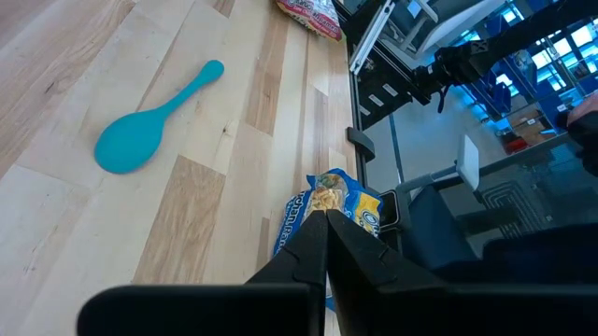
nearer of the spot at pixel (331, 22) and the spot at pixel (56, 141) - The spot at pixel (56, 141)
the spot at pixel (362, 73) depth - 703 millimeters
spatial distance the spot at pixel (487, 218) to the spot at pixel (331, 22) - 1108 millimeters
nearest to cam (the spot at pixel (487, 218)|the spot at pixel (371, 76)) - The spot at pixel (371, 76)
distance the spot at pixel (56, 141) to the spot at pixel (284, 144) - 210 millimeters
